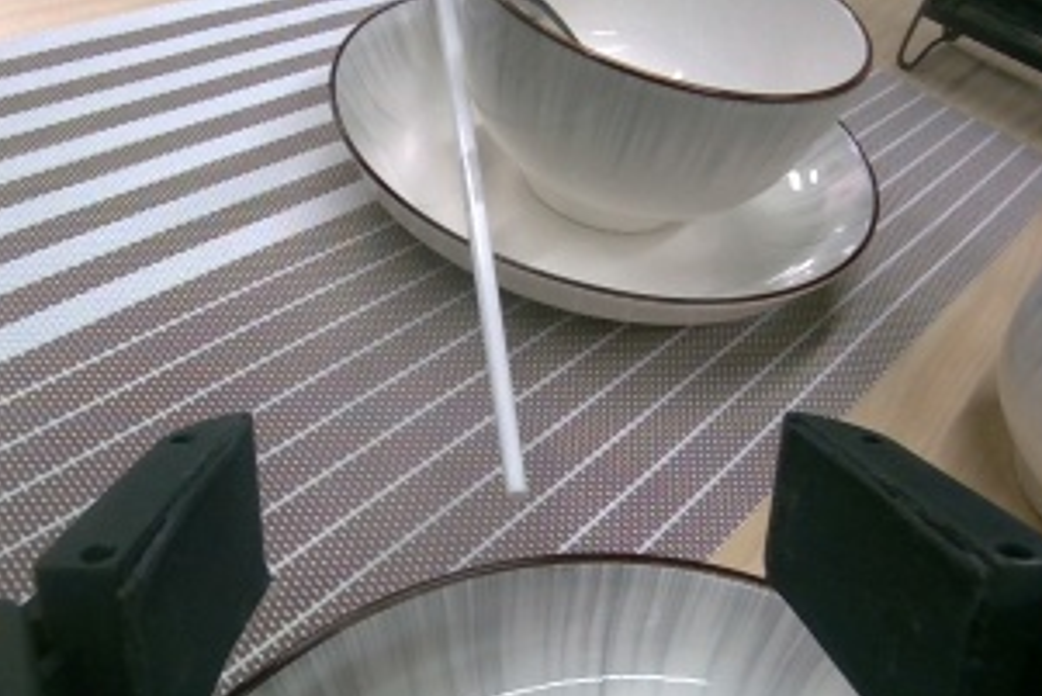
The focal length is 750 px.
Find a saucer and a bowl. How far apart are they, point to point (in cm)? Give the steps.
Saucer: at (725, 264), depth ≈ 24.3 cm
Bowl: at (656, 119), depth ≈ 18.2 cm
Difference across the image ≈ 4.6 cm
Depth difference = 24.3 - 18.2 = 6.1 cm
Straight-line distance = sqrt(difference across the image^2 + depth difference^2) = sqrt(4.6^2 + 6.1^2) = 7.6 cm
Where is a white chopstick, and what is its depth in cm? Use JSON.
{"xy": [462, 95], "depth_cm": 22.5}
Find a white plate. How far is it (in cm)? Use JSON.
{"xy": [569, 690], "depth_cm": 13.6}
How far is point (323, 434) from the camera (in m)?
0.189
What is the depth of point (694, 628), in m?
0.135
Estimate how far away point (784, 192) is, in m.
0.264
